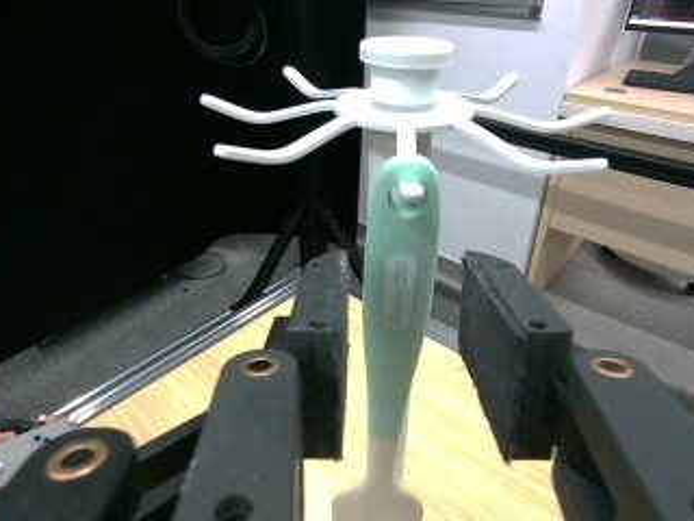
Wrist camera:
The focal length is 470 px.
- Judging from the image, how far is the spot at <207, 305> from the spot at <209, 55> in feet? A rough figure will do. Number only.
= 3
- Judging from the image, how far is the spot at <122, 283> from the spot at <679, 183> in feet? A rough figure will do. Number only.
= 5
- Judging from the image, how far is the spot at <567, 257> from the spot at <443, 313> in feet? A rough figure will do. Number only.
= 2
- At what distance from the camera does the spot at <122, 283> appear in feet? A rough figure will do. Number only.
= 5
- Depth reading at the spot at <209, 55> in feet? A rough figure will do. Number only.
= 5
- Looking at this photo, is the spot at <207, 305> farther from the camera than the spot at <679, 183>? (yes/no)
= yes
